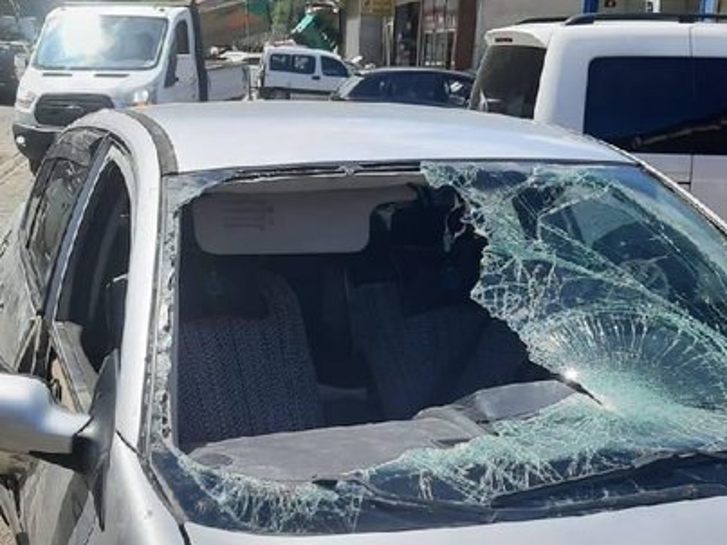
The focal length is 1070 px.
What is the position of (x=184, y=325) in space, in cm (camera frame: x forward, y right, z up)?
(242, -41, -12)

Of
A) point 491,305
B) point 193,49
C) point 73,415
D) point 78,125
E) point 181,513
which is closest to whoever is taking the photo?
point 181,513

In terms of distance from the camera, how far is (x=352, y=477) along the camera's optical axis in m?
1.92

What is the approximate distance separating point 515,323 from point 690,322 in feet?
1.38

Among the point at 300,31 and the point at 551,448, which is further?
the point at 300,31

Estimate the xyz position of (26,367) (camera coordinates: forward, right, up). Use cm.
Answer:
(277, -89, -25)

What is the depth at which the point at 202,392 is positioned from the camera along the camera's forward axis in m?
2.37

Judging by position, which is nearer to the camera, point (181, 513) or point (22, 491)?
point (181, 513)

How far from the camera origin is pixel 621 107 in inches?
245

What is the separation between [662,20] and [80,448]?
5.42m

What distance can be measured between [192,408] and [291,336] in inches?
19.4

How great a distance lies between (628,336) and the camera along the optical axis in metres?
2.56

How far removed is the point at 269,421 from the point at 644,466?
87 centimetres

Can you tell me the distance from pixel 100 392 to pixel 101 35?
1185 cm

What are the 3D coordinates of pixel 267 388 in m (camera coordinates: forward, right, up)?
(2.55, -0.23, -0.28)

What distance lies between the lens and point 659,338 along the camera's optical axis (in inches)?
101

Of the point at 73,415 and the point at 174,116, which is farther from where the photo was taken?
the point at 174,116

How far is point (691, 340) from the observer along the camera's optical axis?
2.57 meters

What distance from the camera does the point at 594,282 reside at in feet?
8.78

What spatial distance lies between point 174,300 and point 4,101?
25.6m

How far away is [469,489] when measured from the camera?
1.92 m

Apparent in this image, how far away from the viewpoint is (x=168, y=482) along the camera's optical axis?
5.96ft

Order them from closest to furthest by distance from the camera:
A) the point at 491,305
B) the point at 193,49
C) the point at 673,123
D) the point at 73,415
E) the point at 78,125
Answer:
1. the point at 73,415
2. the point at 491,305
3. the point at 78,125
4. the point at 673,123
5. the point at 193,49
